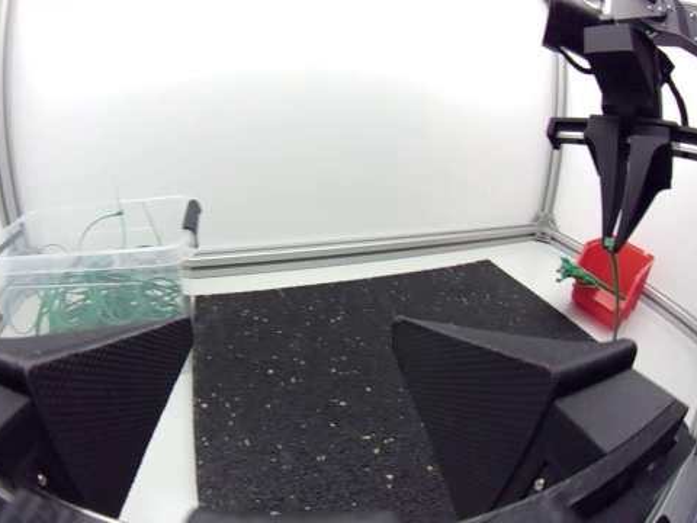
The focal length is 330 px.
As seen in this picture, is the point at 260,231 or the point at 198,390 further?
the point at 260,231

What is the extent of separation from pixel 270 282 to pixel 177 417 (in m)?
0.309

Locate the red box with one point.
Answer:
(612,288)

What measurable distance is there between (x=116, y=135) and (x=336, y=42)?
1.390 ft

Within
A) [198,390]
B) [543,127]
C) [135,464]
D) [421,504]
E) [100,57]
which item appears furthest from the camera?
[543,127]

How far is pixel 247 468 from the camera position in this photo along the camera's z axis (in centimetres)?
24.2

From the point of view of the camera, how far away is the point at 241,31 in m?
0.430

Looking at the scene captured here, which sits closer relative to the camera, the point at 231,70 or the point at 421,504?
the point at 421,504

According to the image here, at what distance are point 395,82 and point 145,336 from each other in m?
0.648

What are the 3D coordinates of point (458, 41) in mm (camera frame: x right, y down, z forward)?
(267, -472, 585)

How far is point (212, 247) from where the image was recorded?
58.0 centimetres

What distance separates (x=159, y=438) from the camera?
0.255 m

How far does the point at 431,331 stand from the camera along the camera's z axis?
0.243 feet

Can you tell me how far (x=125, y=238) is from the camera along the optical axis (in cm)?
37.7

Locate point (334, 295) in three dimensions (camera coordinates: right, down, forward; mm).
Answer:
(-21, 54, 524)

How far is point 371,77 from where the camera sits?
21.87 inches

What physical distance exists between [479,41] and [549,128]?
566 mm

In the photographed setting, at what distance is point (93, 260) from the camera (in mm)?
229
